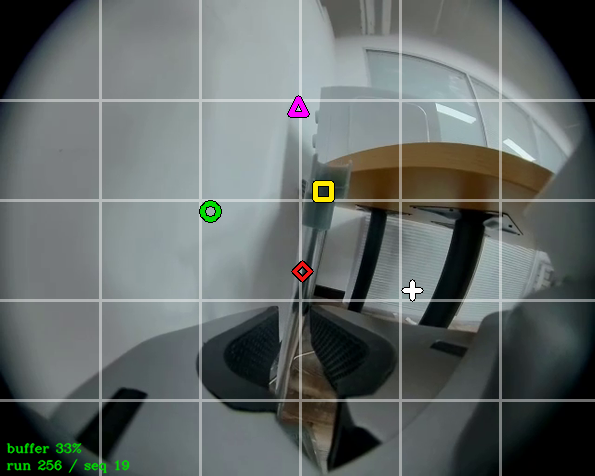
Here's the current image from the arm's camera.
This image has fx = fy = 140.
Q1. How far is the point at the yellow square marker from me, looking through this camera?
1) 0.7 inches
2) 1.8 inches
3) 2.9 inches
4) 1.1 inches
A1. 3

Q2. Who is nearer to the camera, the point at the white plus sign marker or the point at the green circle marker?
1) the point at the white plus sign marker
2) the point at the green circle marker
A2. 2

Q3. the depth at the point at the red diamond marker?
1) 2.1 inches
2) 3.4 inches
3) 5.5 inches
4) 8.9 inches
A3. 2

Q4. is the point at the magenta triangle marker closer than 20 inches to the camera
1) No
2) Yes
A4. 2

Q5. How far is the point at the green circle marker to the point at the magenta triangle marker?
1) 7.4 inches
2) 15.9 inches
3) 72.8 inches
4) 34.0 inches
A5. 2

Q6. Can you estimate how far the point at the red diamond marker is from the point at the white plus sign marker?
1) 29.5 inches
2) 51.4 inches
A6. 2

